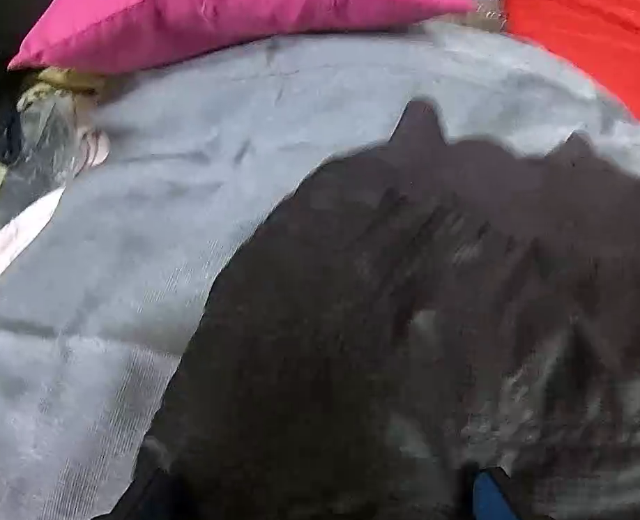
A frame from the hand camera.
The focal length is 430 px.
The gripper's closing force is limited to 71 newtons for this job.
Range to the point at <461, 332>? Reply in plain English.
The point at <461, 332> lies at roughly 13.5 cm from the camera.
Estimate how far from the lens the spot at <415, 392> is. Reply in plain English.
The camera is separated from the spot at <415, 392> by 12.1 cm.
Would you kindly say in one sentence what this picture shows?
It shows a dark, crumpled piece of material lying on a grey fabric surface, with pink and red items along the top.
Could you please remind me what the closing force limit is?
71 newtons
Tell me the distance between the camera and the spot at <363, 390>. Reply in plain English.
In this image, the depth of the spot at <363, 390> is roughly 12.1 cm.
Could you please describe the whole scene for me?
A large piece of dark, wrinkled material is spread over a light grey fabric surface. A pink cushion-like item and some bright red material are at the top, and a few mixed items, including something clear and plastic-looking, are at the left edge. Dark parts that may belong to the gripper, one with a blue patch, show at the bottom.
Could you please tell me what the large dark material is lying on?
It is lying on the light grey fabric surface.
